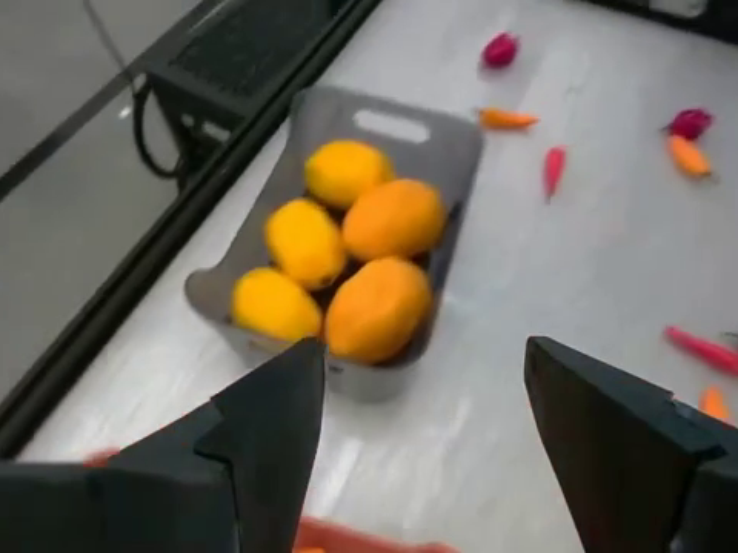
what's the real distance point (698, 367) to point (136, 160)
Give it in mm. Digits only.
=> 1621
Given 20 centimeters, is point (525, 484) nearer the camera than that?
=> no
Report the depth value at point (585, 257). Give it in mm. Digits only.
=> 384
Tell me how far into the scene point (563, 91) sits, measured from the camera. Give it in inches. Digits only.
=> 19.1
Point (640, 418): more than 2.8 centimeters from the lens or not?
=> yes
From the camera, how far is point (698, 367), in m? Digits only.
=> 0.337
